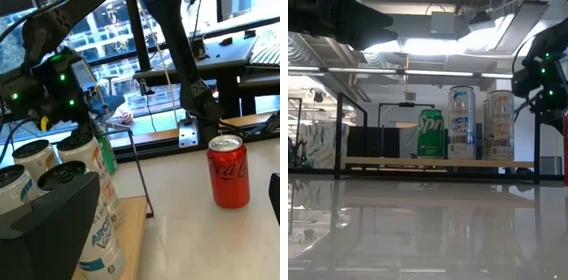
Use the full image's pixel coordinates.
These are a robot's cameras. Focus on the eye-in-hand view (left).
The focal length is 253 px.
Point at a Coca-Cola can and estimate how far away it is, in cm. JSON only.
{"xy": [227, 171], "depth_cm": 40.8}
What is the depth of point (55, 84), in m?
0.439
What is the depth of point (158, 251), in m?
0.404
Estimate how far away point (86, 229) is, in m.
0.095
